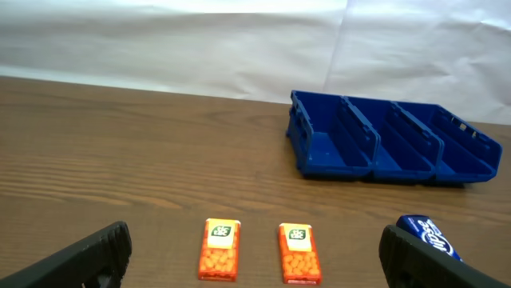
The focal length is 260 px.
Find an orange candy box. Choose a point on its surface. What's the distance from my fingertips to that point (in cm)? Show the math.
Where the fingertips would meet: at (250, 240), depth: about 9.6 cm
Orange candy box: at (299, 254), depth: about 26.7 cm
Ahead = object depth - fingertip depth = 26.7 - 9.6 = 17.1 cm
Right of the fingertips: about 5.1 cm
Down from the fingertips: about 7.8 cm
Total distance = sqrt(ahead^2 + right^2 + down^2) = sqrt(17.1^2 + 5.1^2 + 7.8^2) = 19.5 cm
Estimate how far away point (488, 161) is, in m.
0.39
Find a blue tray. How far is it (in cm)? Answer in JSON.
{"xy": [361, 137], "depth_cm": 39.1}
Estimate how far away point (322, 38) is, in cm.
53.4
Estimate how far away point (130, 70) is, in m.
0.56
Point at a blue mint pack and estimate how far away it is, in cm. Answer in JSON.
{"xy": [416, 224], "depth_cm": 30.5}
